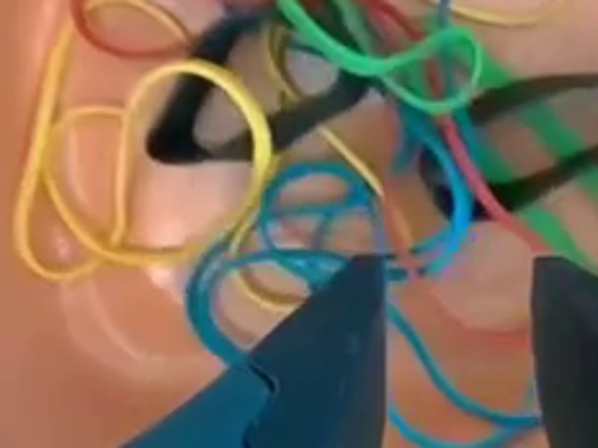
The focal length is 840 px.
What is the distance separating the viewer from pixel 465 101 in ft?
0.620

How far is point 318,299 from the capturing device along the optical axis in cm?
9.1

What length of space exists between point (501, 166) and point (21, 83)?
11.8 centimetres

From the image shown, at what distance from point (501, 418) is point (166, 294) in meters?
0.087

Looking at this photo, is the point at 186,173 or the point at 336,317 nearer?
the point at 336,317

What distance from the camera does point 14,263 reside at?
201 millimetres

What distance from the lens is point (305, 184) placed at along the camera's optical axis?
0.205 meters

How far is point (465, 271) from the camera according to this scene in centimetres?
20.7

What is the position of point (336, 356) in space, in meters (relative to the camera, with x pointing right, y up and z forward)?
(0.004, -0.012, 0.076)

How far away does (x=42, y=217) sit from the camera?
0.209 metres

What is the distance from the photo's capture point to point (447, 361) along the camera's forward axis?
212 millimetres

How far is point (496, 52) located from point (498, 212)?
3.9 centimetres

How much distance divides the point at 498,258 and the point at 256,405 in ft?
0.485

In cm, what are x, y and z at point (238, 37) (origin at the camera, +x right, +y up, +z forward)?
(-1.4, 4.4, 19.4)

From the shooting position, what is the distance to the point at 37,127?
20.6 cm

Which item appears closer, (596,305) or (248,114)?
(596,305)

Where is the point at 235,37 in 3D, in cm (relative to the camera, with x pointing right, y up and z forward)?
(-1.4, 4.4, 19.2)

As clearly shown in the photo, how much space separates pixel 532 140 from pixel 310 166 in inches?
2.13

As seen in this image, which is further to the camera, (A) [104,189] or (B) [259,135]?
(A) [104,189]

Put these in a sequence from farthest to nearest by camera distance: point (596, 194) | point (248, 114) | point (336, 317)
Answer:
point (596, 194) > point (248, 114) > point (336, 317)

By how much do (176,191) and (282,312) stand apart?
4.0cm

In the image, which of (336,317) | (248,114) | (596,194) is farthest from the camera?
(596,194)

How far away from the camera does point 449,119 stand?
7.30 inches
